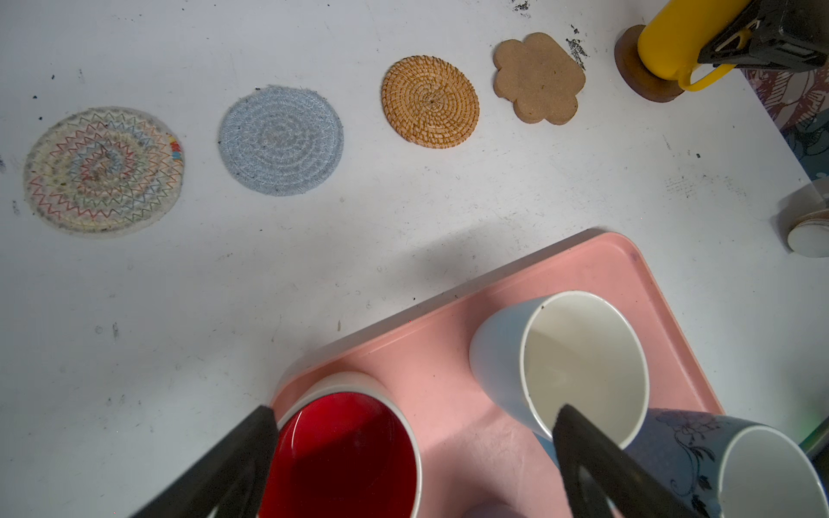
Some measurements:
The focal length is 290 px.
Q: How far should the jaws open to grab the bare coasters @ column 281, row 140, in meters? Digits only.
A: 0.108
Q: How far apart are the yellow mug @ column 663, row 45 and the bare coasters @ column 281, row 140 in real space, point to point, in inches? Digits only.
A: 17.8
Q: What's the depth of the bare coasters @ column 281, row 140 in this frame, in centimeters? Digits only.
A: 26.6
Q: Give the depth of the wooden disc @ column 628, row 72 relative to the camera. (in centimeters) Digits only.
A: 38.0
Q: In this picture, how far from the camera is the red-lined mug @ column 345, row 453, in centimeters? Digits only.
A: 21.4
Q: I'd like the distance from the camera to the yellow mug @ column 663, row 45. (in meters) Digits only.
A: 0.350
